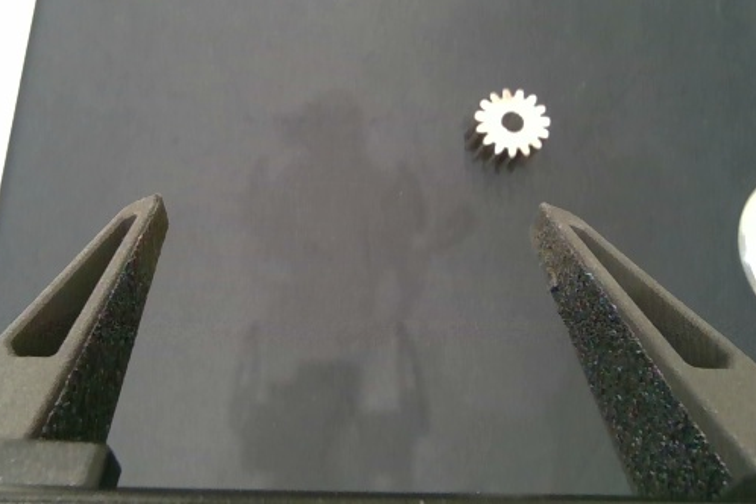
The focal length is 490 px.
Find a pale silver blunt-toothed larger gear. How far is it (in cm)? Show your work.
Pixel: (512, 119)
Opposite edges: (478, 123), (548, 123)
Size in pixels = 548 - 478 = 70 px
Actual size: about 4.8 cm
Distance = focal length * actual size / size in pixels = 490 * 4.8 / 70 = 33.6 cm
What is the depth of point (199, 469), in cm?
32.1
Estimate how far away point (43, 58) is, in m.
0.399
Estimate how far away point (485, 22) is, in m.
0.394
